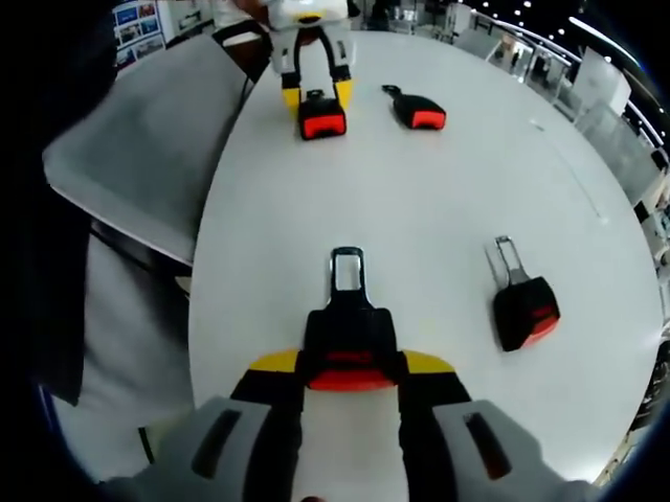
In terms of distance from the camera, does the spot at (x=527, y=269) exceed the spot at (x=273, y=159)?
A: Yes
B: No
B
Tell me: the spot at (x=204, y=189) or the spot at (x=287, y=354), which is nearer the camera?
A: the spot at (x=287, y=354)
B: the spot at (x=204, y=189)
A
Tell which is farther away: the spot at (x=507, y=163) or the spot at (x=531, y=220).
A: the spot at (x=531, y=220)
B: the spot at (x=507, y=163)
B
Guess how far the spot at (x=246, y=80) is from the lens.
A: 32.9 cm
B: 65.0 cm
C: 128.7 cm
A
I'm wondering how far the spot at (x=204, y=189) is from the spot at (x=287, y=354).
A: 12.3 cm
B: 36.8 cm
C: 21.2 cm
C
